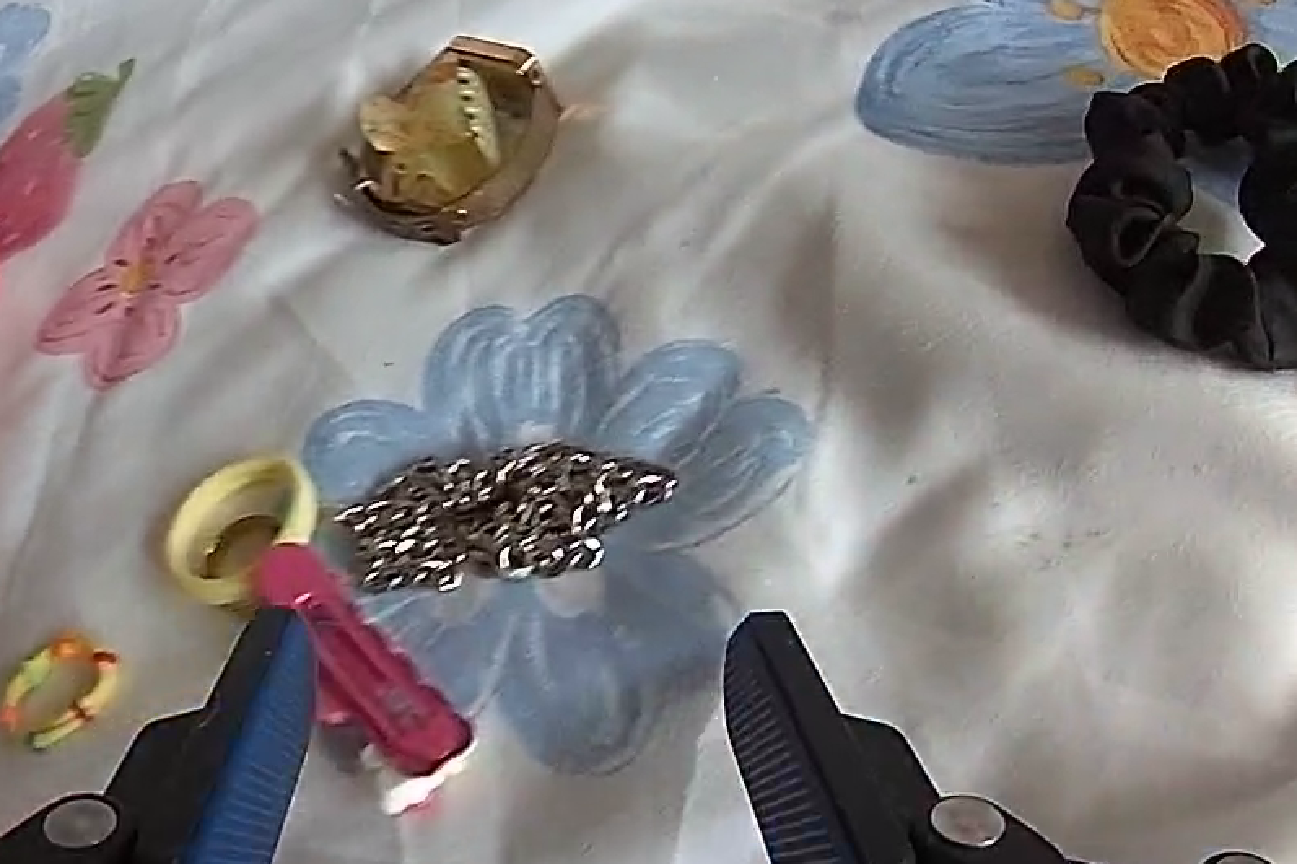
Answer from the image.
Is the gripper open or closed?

The gripper is open.

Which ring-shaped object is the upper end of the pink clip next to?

The pale yellow band

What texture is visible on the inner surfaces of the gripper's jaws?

Parallel ridges

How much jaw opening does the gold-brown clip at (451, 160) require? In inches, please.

2.4 inches

